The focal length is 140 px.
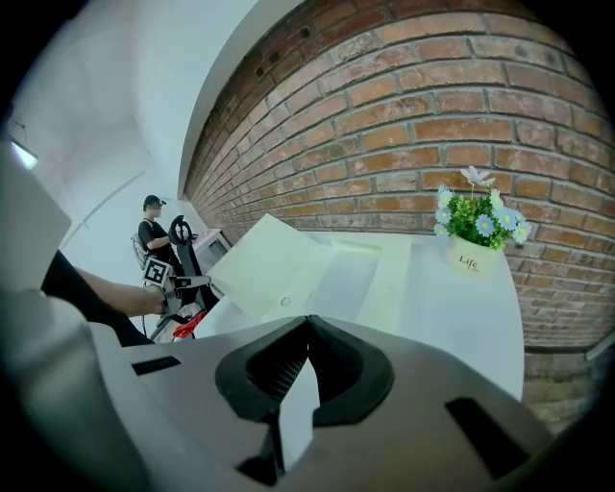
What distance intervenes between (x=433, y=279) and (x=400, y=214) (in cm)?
20.6

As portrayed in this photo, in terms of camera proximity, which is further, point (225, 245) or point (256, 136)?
point (225, 245)

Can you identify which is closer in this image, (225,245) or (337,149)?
(337,149)

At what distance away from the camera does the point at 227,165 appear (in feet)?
2.33

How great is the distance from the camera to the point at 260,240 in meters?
0.46

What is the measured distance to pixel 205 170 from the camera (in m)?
0.91

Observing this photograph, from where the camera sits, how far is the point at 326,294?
35.6 centimetres

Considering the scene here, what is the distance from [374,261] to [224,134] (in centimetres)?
86.0

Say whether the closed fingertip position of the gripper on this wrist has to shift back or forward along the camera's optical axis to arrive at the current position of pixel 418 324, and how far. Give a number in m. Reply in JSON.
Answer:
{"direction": "forward", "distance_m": 0.103}

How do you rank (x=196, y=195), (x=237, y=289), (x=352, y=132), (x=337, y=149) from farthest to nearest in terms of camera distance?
(x=196, y=195) > (x=237, y=289) > (x=337, y=149) > (x=352, y=132)

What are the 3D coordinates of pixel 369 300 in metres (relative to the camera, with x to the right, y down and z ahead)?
(0.134, 0.117, 0.294)

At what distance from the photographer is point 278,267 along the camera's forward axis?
434 millimetres

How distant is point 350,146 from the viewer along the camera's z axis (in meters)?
0.34

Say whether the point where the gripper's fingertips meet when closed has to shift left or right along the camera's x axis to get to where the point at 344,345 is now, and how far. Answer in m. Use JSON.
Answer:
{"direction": "right", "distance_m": 0.027}

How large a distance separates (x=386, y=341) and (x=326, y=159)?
46.6 centimetres

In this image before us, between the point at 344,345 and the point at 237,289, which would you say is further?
the point at 237,289

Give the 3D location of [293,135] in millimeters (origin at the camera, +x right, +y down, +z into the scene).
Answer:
(-47, -359, 404)

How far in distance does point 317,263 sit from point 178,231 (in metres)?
0.87

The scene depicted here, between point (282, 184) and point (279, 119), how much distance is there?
0.809ft

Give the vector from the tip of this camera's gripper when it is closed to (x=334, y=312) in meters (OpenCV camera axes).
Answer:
(0.066, 0.094, 0.199)

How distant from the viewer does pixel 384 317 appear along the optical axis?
0.25m

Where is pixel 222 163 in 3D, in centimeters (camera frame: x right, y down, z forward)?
(-51.0, -49.4, 72.4)

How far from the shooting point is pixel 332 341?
3.05 inches

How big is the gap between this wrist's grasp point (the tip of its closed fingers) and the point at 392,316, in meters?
0.23

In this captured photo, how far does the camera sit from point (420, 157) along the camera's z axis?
0.26 m

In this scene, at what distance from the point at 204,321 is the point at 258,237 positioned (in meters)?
0.37

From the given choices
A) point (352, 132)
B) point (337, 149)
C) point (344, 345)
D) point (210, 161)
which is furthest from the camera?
point (210, 161)
